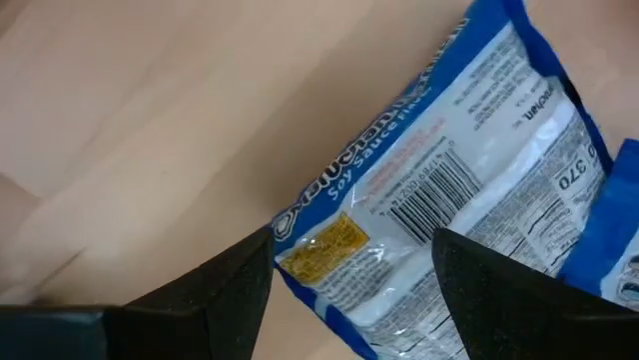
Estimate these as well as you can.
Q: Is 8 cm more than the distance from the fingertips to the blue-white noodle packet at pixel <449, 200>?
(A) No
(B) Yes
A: B
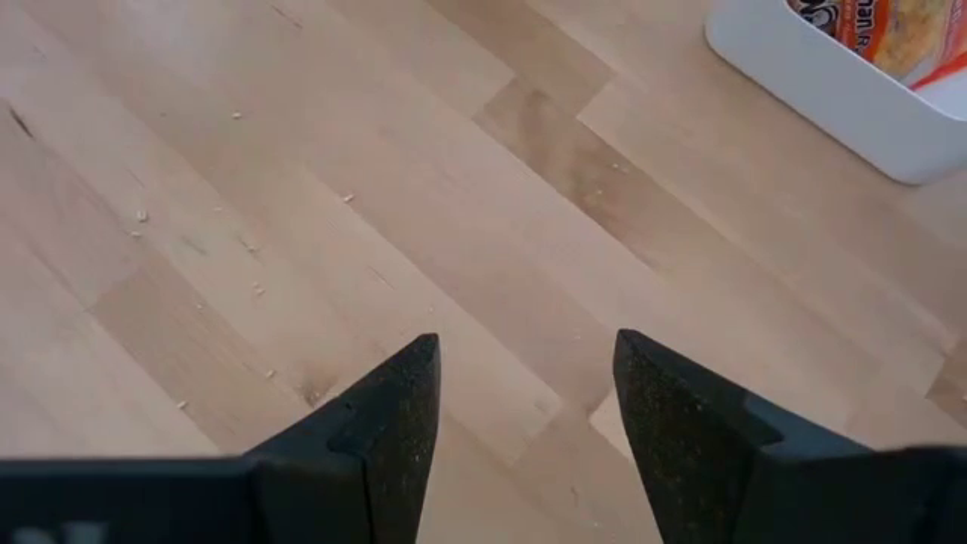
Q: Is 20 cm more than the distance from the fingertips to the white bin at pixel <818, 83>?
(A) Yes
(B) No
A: B
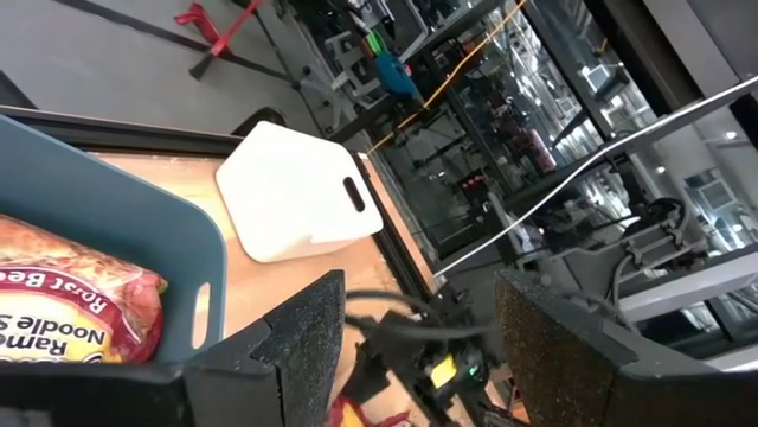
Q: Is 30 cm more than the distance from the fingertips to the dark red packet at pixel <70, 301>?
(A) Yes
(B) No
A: A
